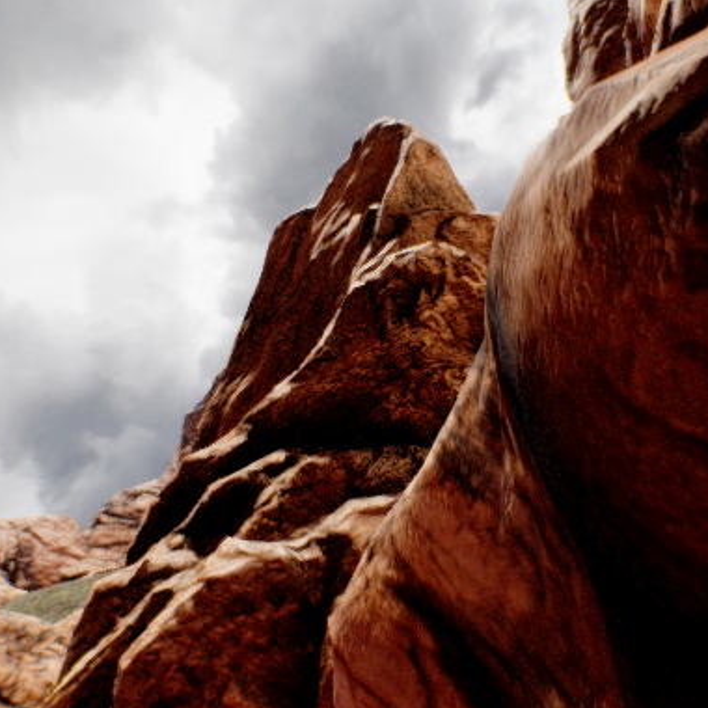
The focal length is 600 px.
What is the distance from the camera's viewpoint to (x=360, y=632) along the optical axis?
666 cm

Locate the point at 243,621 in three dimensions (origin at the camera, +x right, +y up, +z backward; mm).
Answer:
(-1782, -4398, -10006)

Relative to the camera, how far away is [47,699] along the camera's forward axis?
1196 cm

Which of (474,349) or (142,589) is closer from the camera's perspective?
(142,589)

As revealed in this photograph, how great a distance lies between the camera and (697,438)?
2.80 metres

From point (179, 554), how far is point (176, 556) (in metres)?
0.10

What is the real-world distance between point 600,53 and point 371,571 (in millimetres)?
30714

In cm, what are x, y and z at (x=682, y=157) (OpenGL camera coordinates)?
(155, 92, -268)

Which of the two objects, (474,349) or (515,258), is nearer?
(515,258)

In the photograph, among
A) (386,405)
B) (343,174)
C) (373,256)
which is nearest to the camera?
(386,405)

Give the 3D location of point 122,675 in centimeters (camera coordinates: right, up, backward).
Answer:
(-356, -499, -958)

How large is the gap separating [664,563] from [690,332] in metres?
1.28

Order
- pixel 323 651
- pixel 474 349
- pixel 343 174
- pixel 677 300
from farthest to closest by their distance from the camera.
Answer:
pixel 343 174 → pixel 474 349 → pixel 323 651 → pixel 677 300

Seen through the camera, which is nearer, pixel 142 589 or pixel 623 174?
pixel 623 174

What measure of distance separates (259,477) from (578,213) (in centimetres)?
1150

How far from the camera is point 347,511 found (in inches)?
461

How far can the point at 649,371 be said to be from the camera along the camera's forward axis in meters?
2.98

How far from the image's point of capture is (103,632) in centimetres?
1271

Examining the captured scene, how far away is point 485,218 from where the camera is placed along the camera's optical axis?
58.0 ft

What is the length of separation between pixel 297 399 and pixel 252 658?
22.1ft

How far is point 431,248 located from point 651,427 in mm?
12943

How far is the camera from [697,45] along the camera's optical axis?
343 cm

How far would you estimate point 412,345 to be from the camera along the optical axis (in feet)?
50.0
